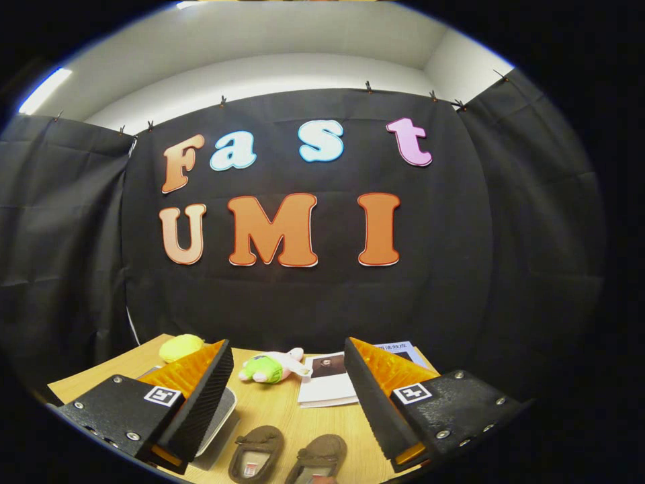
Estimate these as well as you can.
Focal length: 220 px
Tell me how far it is between pixel (x=134, y=226) and the wooden table @ (x=283, y=410).
1: 3884 millimetres 2: 1162 millimetres 3: 1737 millimetres 4: 2597 millimetres
Answer: 2
What's the z-distance of the wooden table @ (x=283, y=410) from the camera?
1: 375 millimetres 2: 657 millimetres
Answer: 1
What's the straight distance from pixel (x=455, y=217) over to pixel (x=462, y=294)?
1: 666 millimetres 2: 348 millimetres
Answer: 2
Taking depth into account, what's the distance between pixel (x=254, y=296) and pixel (x=219, y=170)?
1: 620 millimetres 2: 422 millimetres 3: 910 millimetres
Answer: 1
Tell me how far into the scene pixel (x=455, y=217) sits, measured from the camera.
1: 760 millimetres 2: 379 millimetres
Answer: 1
How far back from the lens is pixel (x=201, y=97)?
1: 852 millimetres 2: 1842 millimetres 3: 1253 millimetres 4: 579 millimetres
Answer: 1
